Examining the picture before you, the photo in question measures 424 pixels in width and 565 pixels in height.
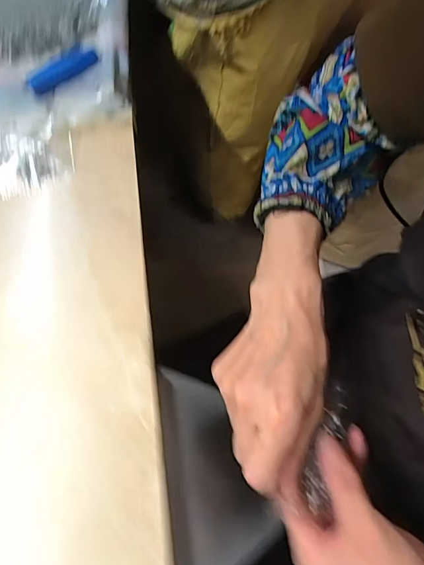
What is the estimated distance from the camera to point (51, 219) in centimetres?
37.4

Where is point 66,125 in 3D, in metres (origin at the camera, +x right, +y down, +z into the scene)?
(-0.169, -0.183, 0.428)

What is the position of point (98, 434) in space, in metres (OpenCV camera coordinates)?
(-0.080, 0.106, 0.282)

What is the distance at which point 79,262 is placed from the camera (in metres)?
0.355

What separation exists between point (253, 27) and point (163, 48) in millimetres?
279

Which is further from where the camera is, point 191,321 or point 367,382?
point 191,321

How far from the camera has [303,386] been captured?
0.247m

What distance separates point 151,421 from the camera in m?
0.289

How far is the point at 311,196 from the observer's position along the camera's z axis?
308 millimetres

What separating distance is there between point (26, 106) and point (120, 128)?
12.4cm

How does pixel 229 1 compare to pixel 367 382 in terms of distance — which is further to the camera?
pixel 229 1

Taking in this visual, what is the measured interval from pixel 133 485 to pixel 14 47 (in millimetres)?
540

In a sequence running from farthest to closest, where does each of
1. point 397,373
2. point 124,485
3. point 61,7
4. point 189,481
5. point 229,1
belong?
point 229,1 → point 61,7 → point 397,373 → point 189,481 → point 124,485

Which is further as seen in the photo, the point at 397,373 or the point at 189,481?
the point at 397,373

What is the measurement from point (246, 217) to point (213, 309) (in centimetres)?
35.5

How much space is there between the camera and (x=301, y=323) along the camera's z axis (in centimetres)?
26.6

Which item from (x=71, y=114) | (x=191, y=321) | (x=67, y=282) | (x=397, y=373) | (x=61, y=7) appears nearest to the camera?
(x=67, y=282)

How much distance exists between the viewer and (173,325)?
1.338 meters

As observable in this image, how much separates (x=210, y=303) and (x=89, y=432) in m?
1.056

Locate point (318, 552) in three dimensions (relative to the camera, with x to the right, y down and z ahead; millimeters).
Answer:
(68, 169, 261)

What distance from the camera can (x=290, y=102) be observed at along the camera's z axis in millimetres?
335

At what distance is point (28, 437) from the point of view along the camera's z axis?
282 mm

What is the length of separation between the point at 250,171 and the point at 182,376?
792 millimetres
